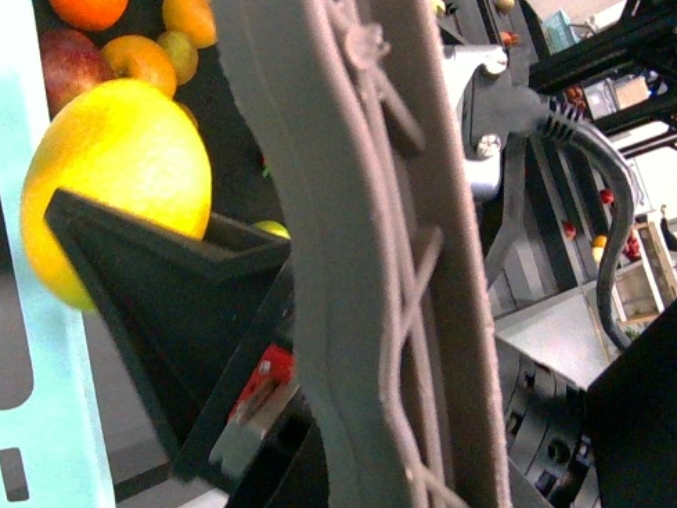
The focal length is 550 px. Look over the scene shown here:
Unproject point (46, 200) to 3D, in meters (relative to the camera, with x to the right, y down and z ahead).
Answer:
(-0.079, -0.015, 0.148)

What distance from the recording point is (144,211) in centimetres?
14.3

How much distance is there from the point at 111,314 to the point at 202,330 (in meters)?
0.026

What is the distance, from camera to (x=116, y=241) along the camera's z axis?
0.434 ft

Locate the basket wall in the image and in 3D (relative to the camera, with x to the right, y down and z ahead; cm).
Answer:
[54, 379], at (-11.5, 5.1, 22.1)

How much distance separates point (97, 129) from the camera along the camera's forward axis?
156 mm

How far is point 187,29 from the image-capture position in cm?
66.0

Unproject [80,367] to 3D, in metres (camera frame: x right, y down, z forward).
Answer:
(-0.108, 0.047, 0.228)

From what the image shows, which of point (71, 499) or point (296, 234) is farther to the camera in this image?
point (71, 499)

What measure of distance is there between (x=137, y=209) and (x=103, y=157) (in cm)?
1.9

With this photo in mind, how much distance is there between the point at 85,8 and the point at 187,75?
12.9cm

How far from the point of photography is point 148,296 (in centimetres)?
13.5

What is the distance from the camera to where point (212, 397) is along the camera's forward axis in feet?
0.422

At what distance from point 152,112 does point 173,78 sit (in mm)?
463

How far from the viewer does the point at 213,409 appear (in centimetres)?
12.6

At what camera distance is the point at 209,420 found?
0.127 m

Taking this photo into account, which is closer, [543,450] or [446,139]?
[446,139]

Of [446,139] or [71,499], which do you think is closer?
[446,139]
